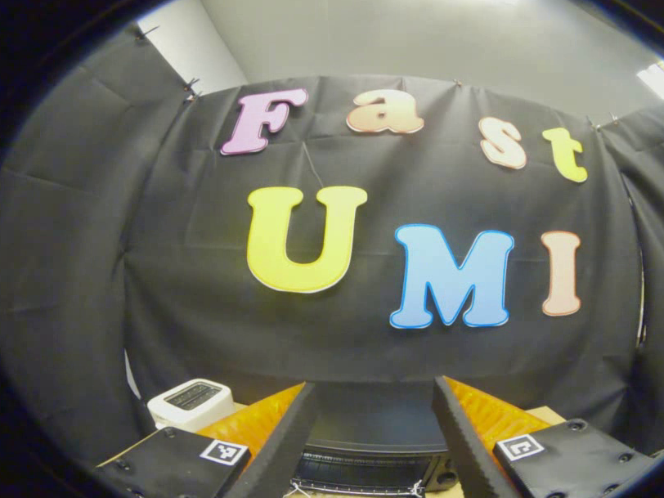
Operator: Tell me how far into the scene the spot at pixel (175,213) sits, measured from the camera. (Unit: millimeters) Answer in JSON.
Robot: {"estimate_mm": 817}
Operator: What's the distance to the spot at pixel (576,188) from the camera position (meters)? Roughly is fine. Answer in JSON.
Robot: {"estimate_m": 0.64}
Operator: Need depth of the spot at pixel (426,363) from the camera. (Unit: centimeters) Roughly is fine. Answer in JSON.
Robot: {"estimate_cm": 63}
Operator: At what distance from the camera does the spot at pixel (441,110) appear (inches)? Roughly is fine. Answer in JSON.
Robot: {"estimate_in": 29}
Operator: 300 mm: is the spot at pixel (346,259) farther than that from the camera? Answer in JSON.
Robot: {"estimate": true}
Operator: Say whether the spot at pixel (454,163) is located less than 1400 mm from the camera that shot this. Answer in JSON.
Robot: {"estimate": true}
